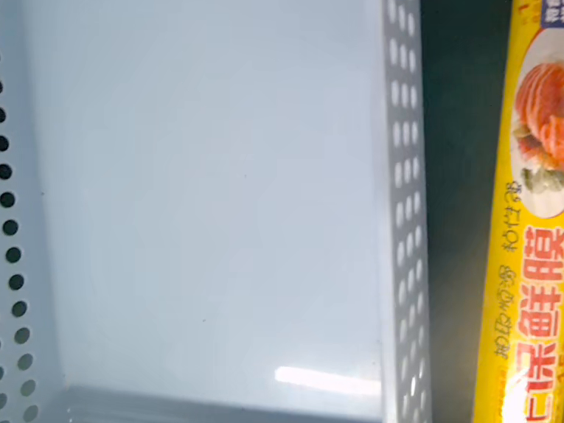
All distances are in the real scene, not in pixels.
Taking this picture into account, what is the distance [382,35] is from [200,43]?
157 mm

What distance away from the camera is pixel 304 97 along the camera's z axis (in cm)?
25.7

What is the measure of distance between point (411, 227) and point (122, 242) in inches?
7.54

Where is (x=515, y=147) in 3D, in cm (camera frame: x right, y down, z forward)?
(8.9, -2.3, 17.5)

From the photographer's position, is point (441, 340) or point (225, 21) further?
point (225, 21)

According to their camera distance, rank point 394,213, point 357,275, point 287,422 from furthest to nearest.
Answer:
point 287,422 → point 357,275 → point 394,213

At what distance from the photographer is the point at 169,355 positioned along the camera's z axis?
1.052 ft

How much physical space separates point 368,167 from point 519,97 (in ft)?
0.29

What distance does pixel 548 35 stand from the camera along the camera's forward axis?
6.37 inches

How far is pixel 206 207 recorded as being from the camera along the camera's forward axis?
0.29 meters

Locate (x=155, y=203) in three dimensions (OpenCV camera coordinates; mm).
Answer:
(-66, -5, 310)

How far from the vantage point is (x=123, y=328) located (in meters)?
0.33

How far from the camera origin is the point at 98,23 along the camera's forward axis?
1.021ft

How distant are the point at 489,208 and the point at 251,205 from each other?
0.416ft

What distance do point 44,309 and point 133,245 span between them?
0.208 ft

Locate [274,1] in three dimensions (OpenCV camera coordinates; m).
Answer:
(-0.002, -0.099, 0.258)

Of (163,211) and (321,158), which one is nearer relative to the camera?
(321,158)

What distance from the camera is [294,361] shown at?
0.922ft

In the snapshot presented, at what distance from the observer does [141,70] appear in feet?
0.99

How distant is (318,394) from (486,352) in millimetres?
110

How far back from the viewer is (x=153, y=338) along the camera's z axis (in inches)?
12.77

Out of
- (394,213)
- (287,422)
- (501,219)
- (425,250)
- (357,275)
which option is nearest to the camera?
(394,213)

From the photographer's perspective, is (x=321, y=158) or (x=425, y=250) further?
(x=321, y=158)
